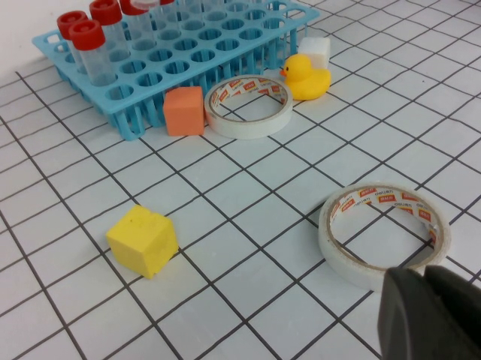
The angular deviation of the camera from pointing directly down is 47 degrees.
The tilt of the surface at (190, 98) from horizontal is 7 degrees.
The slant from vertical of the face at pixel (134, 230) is 89 degrees.
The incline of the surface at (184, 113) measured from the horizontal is 88 degrees.
